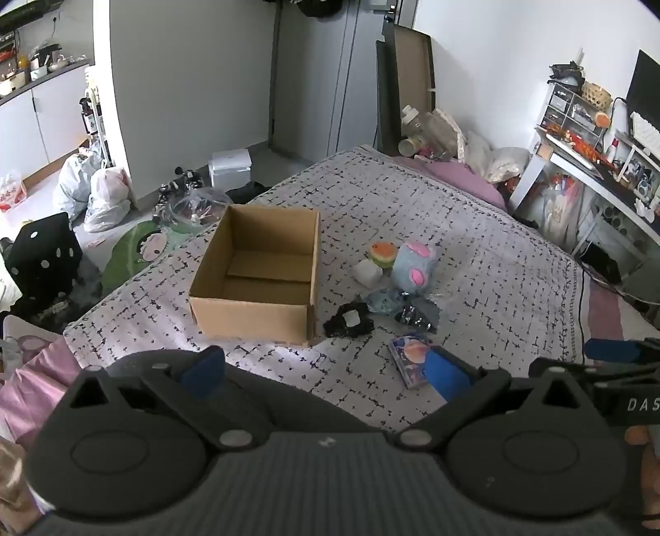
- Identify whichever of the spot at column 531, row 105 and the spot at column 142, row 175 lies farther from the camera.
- The spot at column 142, row 175
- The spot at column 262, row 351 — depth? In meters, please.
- 0.407 m
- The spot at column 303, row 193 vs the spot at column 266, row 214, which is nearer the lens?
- The spot at column 266, row 214
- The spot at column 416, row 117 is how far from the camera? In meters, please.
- 0.865 m
